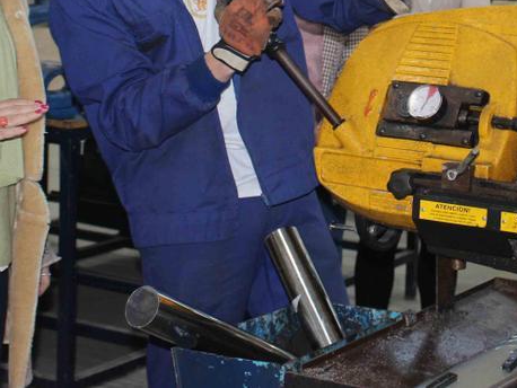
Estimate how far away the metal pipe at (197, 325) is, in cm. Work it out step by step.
Endpoints: (131, 292), (284, 363)
True size ≈ 18.9 cm
Size in the image = √((284 − 131)² + (363 − 292)²) = 169 px
Focal length ≈ 1310 px
Distance = focal length × true size / size in the image = 1310 × 18.9 / 169 = 146.5 cm
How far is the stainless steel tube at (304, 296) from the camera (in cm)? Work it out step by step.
Endpoints: (276, 228), (330, 347)
True size ≈ 16.9 cm
Size in the image = √((330 − 276)² + (347 − 228)²) = 131 px
Distance = focal length × true size / size in the image = 1310 × 16.9 / 131 = 169.0 cm
